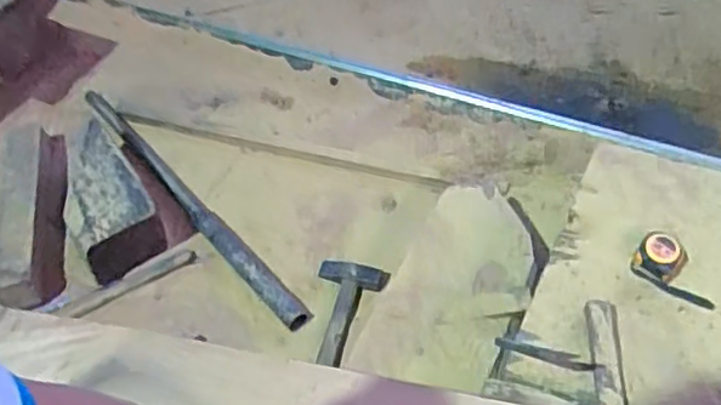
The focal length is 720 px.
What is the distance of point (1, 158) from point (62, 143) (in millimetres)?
150

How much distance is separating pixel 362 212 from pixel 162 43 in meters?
0.861

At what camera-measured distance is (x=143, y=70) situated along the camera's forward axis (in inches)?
82.16

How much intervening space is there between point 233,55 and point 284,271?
724mm

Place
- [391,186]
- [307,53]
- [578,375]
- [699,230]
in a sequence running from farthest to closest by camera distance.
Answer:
[307,53]
[391,186]
[699,230]
[578,375]

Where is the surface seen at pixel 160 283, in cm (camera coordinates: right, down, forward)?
(-44.5, 18.0, 160.3)

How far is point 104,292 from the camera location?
1.589 meters

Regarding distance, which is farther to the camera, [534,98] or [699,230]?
[534,98]

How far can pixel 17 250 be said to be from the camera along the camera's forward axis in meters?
1.617

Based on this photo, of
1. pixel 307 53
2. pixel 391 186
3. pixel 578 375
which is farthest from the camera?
pixel 307 53

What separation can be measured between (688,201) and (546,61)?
91.4 cm

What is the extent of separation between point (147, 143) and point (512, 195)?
3.055 ft

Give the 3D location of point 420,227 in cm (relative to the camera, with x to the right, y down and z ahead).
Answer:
(13.3, 5.5, 158.9)

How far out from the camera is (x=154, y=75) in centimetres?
206.8

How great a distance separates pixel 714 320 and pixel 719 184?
274mm

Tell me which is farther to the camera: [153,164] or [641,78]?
[641,78]

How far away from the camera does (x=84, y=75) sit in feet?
6.830

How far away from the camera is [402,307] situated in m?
1.363

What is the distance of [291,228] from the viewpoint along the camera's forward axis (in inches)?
65.97

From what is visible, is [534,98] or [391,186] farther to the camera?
[534,98]

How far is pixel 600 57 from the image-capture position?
2020mm

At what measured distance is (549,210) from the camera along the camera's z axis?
1635mm

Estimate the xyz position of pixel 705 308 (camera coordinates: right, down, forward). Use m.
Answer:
(0.530, 0.163, 1.104)
